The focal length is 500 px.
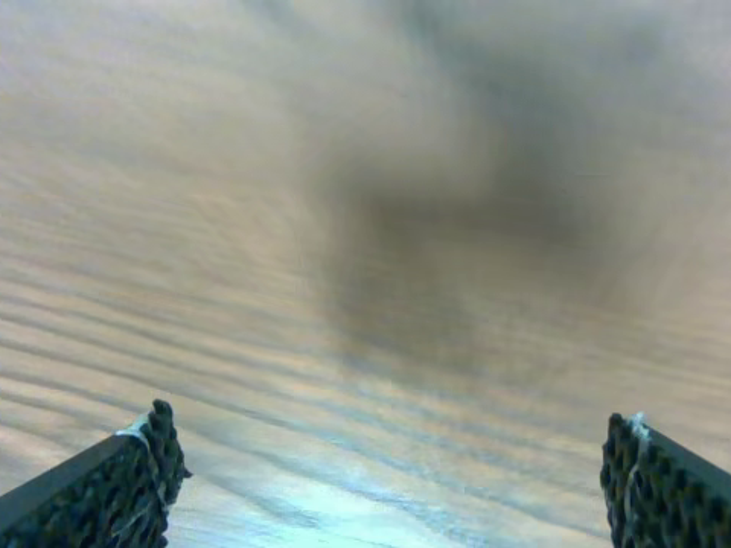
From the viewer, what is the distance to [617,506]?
0.289 feet

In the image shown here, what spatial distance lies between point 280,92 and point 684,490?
9.20 inches

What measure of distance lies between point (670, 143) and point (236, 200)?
20.8cm

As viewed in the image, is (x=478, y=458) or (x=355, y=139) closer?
(x=478, y=458)

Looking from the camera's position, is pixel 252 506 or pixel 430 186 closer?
pixel 252 506

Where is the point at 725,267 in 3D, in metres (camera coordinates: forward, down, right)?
(0.213, -0.003, 0.163)

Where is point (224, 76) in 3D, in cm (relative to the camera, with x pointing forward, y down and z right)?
(25.2, -9.9, -7.0)

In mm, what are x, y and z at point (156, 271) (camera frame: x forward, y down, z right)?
(233, -1, -96)

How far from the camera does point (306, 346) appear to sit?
0.723 ft

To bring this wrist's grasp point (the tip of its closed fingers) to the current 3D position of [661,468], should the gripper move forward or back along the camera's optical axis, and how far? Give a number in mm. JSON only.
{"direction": "back", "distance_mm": 21}

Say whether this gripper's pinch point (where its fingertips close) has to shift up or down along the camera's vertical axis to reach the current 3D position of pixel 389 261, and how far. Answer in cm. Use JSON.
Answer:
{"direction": "up", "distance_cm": 4.0}

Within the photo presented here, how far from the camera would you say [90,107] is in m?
0.25

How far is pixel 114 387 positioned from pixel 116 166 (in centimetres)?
10.5

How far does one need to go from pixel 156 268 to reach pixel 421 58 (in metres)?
0.16

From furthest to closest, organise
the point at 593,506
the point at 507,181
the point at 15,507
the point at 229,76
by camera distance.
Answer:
the point at 229,76, the point at 507,181, the point at 593,506, the point at 15,507

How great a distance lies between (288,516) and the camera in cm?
20.6

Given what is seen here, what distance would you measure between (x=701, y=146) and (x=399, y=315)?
0.17 metres

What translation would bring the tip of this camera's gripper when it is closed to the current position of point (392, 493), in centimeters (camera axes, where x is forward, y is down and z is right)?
(11.0, 5.8, 0.6)

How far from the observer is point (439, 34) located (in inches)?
9.75

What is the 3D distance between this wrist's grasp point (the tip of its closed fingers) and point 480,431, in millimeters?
125

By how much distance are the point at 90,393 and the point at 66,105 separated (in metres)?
0.14

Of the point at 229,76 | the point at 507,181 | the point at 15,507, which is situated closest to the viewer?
the point at 15,507

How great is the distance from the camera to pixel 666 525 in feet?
0.24

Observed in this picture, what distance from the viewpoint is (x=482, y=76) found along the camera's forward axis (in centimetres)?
24.1

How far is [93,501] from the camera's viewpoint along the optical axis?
73 millimetres

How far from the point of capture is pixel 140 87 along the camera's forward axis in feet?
0.83
